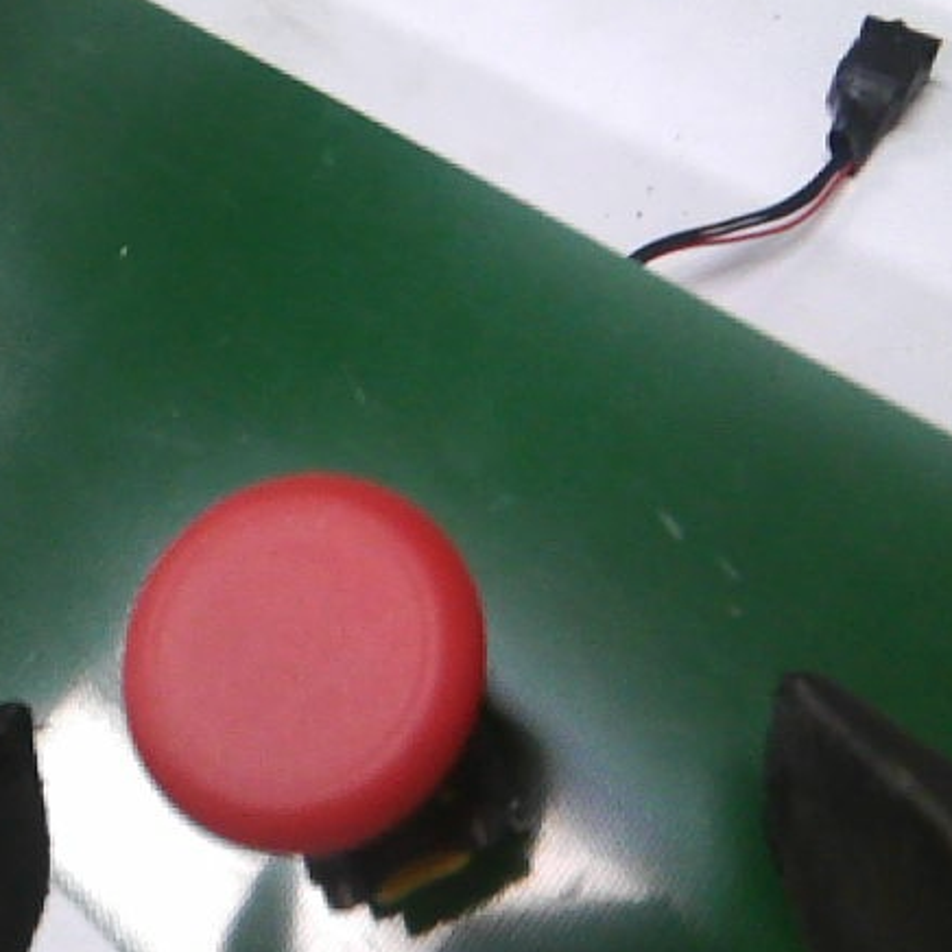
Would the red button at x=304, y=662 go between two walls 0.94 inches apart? No
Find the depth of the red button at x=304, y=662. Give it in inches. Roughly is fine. 4
